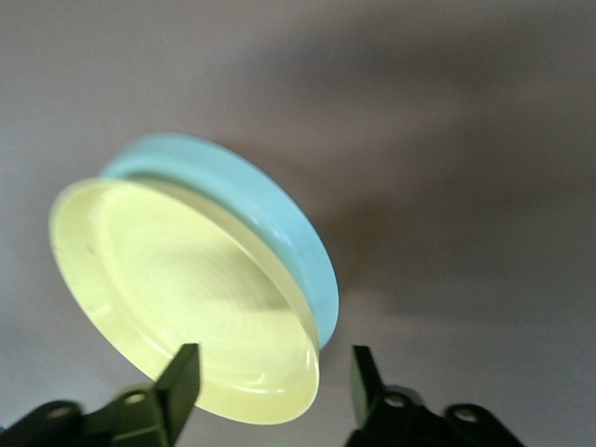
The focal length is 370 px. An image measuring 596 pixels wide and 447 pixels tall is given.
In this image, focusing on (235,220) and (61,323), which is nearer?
(235,220)

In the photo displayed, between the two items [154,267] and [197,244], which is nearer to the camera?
[197,244]

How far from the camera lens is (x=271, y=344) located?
9.28 inches

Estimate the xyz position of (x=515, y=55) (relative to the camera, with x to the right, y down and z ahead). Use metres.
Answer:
(0.072, -0.056, 0.121)

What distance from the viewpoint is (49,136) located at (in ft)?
0.813

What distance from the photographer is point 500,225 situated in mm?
152

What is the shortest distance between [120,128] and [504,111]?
0.642 feet

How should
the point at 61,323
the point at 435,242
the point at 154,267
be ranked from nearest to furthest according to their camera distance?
the point at 435,242 < the point at 154,267 < the point at 61,323

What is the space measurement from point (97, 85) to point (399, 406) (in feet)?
0.708

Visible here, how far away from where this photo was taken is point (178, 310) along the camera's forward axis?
26.1 centimetres

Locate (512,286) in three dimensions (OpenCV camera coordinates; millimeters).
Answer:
(96, 28, 163)

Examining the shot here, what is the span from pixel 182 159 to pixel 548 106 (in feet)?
0.536

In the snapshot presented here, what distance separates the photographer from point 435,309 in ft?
0.613

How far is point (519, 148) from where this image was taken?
0.135m

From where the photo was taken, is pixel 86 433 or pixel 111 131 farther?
pixel 111 131

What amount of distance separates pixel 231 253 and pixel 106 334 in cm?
14.0

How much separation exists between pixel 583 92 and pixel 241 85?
0.427ft

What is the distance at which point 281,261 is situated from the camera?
0.194 metres

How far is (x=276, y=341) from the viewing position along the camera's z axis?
23.2cm

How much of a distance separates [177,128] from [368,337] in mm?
159

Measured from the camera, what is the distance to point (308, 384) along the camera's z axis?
224mm

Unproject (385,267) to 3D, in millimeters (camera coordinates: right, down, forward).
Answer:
(44, 22, 187)

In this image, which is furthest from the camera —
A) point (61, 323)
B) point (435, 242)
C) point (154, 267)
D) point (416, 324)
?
point (61, 323)
